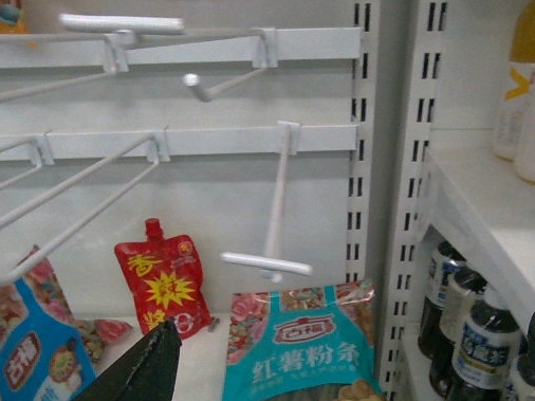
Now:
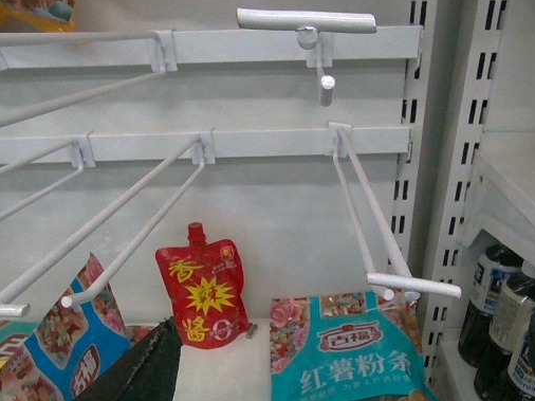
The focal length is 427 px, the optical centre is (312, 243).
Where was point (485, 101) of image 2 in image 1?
[432, 99]
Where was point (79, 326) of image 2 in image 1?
[18, 313]
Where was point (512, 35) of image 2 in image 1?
[454, 36]
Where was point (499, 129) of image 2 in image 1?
[447, 127]
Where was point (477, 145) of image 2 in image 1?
[426, 143]
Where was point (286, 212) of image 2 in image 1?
[243, 208]
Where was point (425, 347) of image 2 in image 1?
[387, 341]
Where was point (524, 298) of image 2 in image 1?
[468, 291]
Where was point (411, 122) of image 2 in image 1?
[362, 120]
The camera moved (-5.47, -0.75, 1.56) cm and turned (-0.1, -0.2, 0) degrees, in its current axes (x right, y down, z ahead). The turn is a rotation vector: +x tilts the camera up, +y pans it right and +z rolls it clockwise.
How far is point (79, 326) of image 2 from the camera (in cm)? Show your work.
Same point in image 1: (18, 313)
Lens distortion: small
Corrected for the turn = (18, 313) rotated by (0.1, 0.2, 0) degrees = (20, 312)
Parallax in x = 20 - 79 = -59 px
Pixels from centre = 20 - 312 = -292 px
Depth = (focal length * move right - pixels from centre * move ahead) / parallax = (427 * (-5.47) - (-292) * 1.56) / (-59) = (-2335.69 - (-455.52)) / (-59) = -1880.17 / (-59) = 31.9 cm
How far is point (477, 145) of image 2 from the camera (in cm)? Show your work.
Same point in image 1: (426, 143)
Lens distortion: small
Corrected for the turn = (426, 143) rotated by (0.1, 0.2, 0) degrees = (428, 142)
Parallax in x = 428 - 477 = -49 px
Pixels from centre = 428 - 312 = 116 px
Depth = (focal length * move right - pixels from centre * move ahead) / parallax = (427 * (-5.47) - 116 * 1.56) / (-49) = (-2335.69 - 180.96) / (-49) = -2516.65 / (-49) = 51.4 cm
